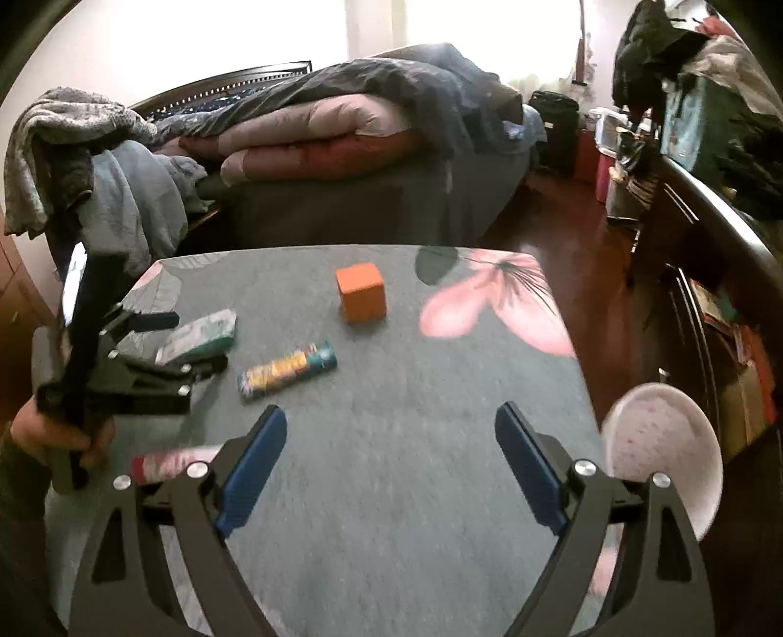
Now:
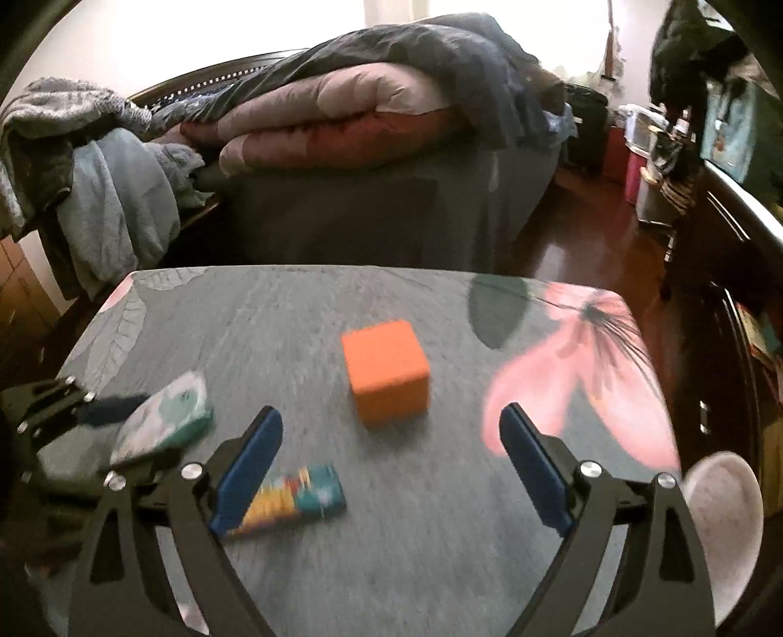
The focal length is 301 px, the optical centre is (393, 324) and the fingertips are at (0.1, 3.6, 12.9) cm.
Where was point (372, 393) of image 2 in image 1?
[352, 293]
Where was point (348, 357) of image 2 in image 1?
[338, 278]
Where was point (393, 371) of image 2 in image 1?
[364, 283]
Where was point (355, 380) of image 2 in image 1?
[342, 287]
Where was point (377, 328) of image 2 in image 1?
[355, 265]
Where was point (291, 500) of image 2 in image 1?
[304, 359]
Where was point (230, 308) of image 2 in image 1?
[253, 274]
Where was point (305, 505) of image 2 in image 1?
[313, 361]
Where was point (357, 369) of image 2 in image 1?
[343, 283]
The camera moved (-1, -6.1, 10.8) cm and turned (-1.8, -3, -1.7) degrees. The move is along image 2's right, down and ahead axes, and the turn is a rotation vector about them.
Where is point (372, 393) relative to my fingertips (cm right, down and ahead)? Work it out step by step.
Match in image 1: (352, 293)
Lens distortion: small
Corrected for the turn = (352, 293) rotated by (1.8, 3, 1.7) degrees = (369, 283)
Disparity in y = 283 - 393 = -110 px
Pixels from centre = 283 - 324 = -41 px
Depth = (focal length * move down - pixels from centre * move ahead) / disparity = (301 * (-6.1) - (-41) * 10.8) / (-110) = (-1836.1 - (-442.8)) / (-110) = -1393.3 / (-110) = 12.7 cm
Right of the camera = (x - centre x) * depth / focal length = (372 - 393) * 12.7 / 301 = -0.9 cm
Down from the camera = (y - centre y) * depth / focal length = (393 - 324) * 12.7 / 301 = 2.9 cm
From the fingertips = (right, down, depth) - fingertips = (-0.9, 2.9, 12.7) - (0.1, 3.6, 12.9) = (-1.0, -0.7, -0.2) cm
If I closed now, would that point be between the fingertips? yes
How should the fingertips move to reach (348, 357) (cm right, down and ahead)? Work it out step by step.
Match in image 1: (338, 278)
Lens distortion: small
Corrected for the turn = (338, 278) rotated by (1.8, 3, 1.7) degrees = (355, 267)
Disparity in y = 267 - 357 = -90 px
Pixels from centre = 267 - 324 = -57 px
Depth = (focal length * move down - pixels from centre * move ahead) / disparity = (301 * (-6.1) - (-57) * 10.8) / (-90) = (-1836.1 - (-615.6)) / (-90) = -1220.5 / (-90) = 13.6 cm
Right of the camera = (x - centre x) * depth / focal length = (348 - 393) * 13.6 / 301 = -2.0 cm
Down from the camera = (y - centre y) * depth / focal length = (357 - 324) * 13.6 / 301 = 1.5 cm
From the fingertips = (right, down, depth) - fingertips = (-2.0, 1.5, 13.6) - (0.1, 3.6, 12.9) = (-2.1, -2.1, 0.7) cm
If I closed now, would that point be between the fingertips? no
